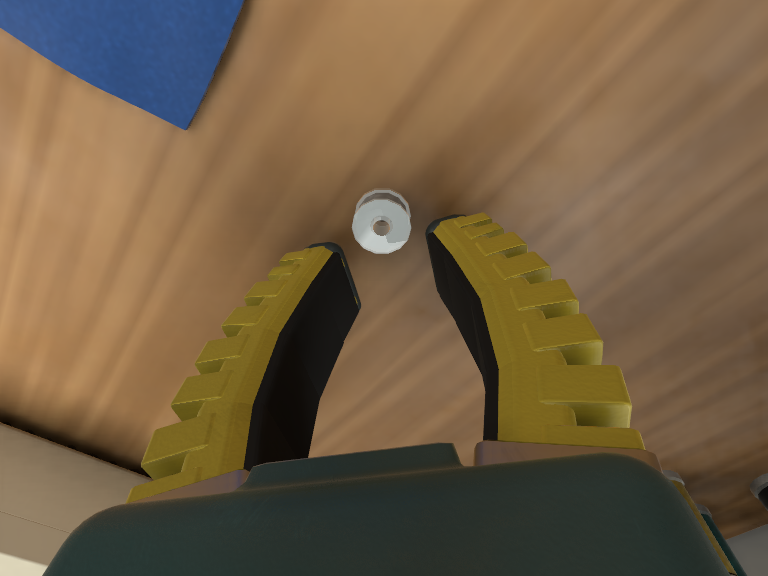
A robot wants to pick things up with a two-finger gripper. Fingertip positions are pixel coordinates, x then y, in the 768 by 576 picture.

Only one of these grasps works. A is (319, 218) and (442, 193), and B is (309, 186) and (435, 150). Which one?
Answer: A

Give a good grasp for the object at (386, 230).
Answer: [[322, 211], [440, 223]]

